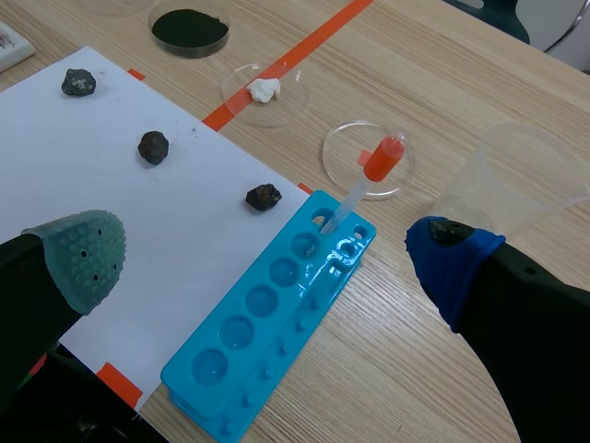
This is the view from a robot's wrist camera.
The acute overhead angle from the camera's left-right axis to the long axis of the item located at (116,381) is 36°.
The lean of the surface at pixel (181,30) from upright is 86°.
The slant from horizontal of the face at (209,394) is 5°.
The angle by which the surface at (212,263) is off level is 1°.
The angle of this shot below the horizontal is 63°.
